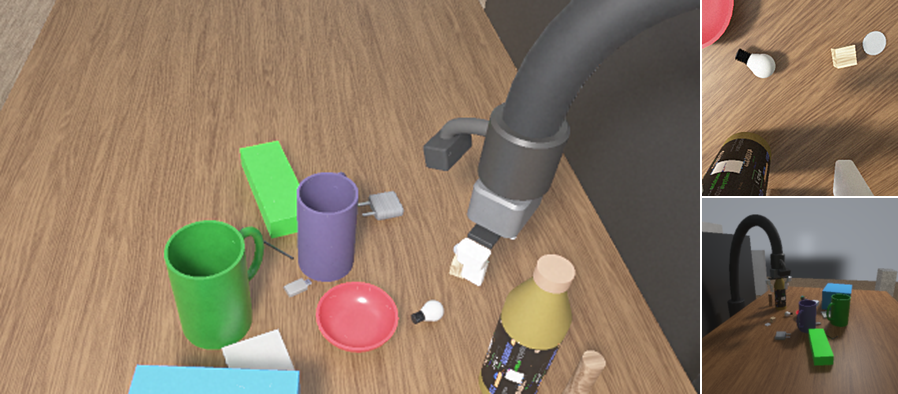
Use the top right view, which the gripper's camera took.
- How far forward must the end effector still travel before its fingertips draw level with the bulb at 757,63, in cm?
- roughly 9.7 cm
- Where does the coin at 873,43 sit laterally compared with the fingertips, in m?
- 0.091 m right
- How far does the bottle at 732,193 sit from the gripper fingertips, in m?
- roughly 0.055 m
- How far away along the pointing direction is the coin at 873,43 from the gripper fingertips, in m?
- roughly 0.117 m
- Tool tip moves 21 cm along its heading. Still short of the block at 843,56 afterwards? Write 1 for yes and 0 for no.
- 0
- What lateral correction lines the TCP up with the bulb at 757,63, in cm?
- 1.8 cm left
